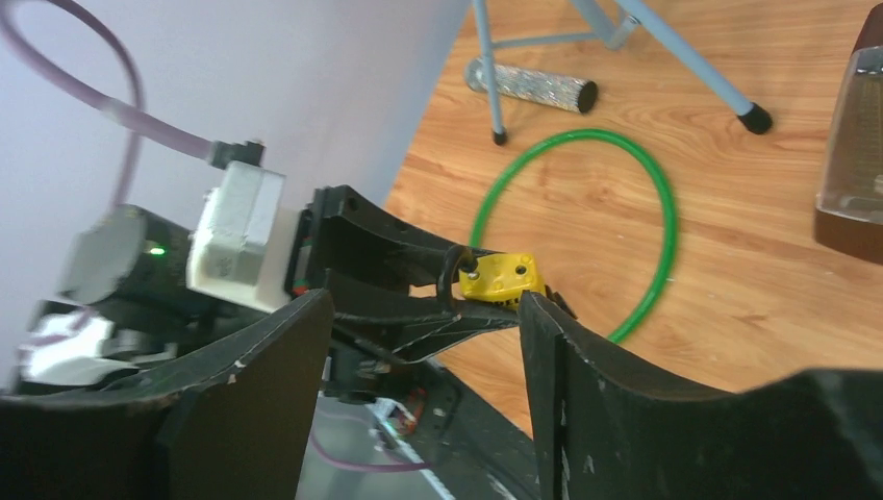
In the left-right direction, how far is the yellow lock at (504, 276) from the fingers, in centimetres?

4.3 cm right

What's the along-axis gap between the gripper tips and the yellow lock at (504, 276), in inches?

2.6 in

